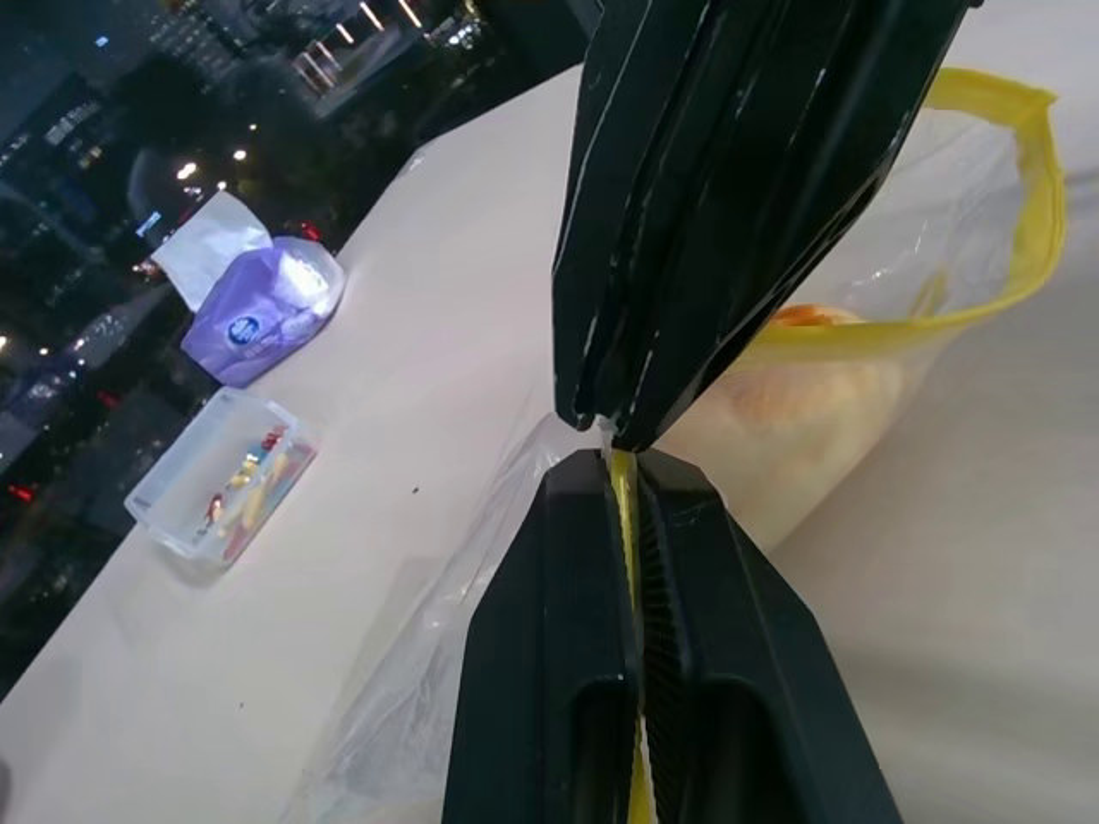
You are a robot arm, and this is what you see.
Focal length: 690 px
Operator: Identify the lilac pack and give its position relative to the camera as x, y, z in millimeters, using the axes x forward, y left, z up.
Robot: (551, 222, 103)
